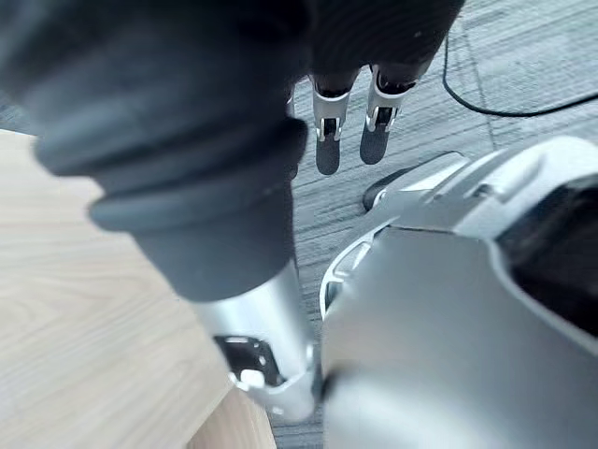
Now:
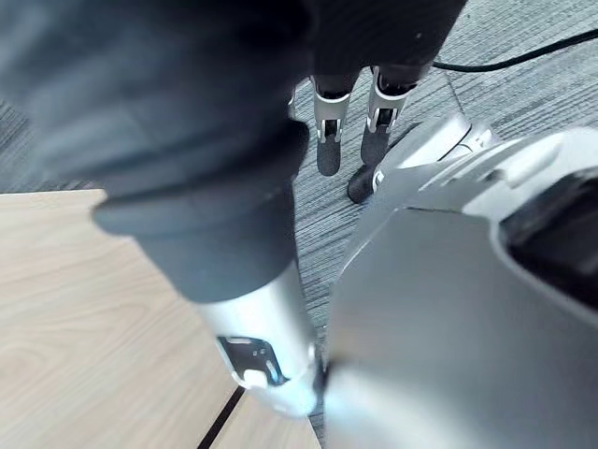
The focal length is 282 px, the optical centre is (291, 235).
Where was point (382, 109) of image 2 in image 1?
on the gripper
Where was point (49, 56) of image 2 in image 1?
on the gripper
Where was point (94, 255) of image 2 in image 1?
hidden
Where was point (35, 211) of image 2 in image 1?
hidden
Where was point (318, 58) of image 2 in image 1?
on the gripper
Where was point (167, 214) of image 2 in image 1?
moved
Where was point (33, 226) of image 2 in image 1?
hidden
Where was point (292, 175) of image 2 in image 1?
on the gripper
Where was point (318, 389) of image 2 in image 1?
on the gripper
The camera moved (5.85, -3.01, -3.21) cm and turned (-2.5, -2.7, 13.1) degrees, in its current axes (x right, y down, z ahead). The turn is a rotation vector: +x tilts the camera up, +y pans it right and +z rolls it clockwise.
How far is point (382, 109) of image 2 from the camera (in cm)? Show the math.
Match in image 1: it moves with the camera, so can't triangulate
Depth by eye ~ 15.5 cm
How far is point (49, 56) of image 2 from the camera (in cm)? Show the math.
Match in image 1: it moves with the camera, so can't triangulate
Depth by eye ~ 3.6 cm
